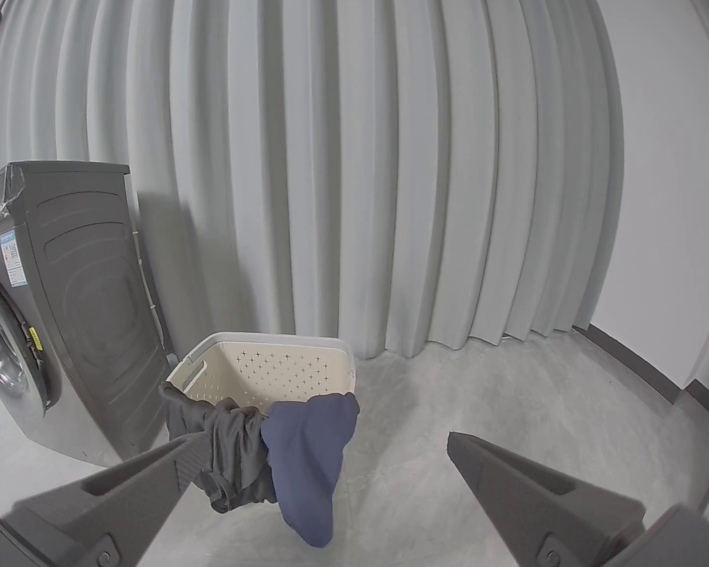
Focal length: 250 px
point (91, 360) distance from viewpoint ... 388 mm
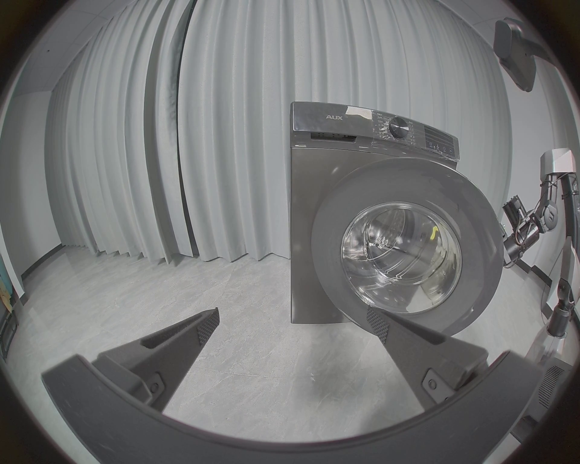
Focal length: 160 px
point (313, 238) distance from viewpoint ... 448 mm
